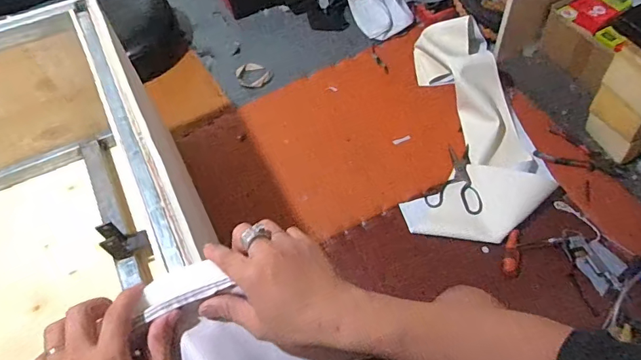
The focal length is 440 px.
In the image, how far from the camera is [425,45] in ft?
3.829

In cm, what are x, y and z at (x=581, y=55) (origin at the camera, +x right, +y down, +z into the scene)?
(65.2, -31.0, 106.3)

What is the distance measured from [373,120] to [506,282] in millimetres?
521

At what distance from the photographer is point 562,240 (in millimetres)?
877

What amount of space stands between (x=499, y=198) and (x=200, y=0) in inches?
45.49

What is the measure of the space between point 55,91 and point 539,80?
1170 mm

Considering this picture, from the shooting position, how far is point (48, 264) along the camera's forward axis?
0.917 m

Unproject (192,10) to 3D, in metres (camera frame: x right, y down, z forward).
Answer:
(-0.418, -0.557, 1.478)

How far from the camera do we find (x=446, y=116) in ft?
3.662

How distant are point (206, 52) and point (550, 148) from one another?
3.297 feet

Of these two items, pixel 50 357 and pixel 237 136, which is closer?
pixel 50 357

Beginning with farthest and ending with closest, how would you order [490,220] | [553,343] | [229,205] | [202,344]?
1. [229,205]
2. [490,220]
3. [202,344]
4. [553,343]

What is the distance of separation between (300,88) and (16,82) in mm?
623

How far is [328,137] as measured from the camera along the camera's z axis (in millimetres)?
1134

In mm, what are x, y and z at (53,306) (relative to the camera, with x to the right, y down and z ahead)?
(-513, 244, 872)

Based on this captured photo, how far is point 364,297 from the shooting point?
39.7cm

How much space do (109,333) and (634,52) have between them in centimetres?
97.9

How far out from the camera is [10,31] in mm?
848

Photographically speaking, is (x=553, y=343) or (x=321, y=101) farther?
(x=321, y=101)

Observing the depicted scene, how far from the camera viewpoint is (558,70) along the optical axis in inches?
44.61

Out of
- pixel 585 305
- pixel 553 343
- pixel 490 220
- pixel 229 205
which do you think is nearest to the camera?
pixel 553 343

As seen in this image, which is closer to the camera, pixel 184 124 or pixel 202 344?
pixel 202 344

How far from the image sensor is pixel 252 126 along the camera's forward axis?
3.723 feet
